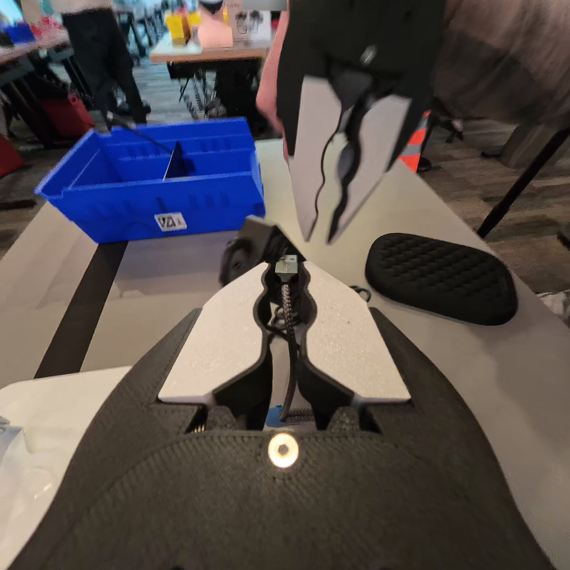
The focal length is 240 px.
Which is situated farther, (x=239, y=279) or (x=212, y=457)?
(x=239, y=279)

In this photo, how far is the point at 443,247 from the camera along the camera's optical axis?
34.9 cm

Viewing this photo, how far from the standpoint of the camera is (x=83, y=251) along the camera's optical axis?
38.4cm

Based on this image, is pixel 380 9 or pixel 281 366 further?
pixel 281 366

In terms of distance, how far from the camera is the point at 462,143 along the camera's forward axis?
2293 mm

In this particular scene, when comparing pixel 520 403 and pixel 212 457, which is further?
pixel 520 403

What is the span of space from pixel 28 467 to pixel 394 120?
15.45 inches

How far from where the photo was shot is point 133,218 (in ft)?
1.182

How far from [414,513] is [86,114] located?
12.478 feet

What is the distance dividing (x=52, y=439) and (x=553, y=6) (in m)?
0.562

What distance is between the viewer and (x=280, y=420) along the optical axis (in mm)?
170

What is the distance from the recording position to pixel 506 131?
244.7 centimetres

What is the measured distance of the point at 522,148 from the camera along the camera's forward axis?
1.896 metres

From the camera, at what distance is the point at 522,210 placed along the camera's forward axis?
5.359 ft

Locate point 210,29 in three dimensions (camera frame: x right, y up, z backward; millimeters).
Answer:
(-394, 1344, -1258)

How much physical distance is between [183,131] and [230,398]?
1.749ft

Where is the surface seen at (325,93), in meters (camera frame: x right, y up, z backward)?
(0.023, 0.110, -0.137)
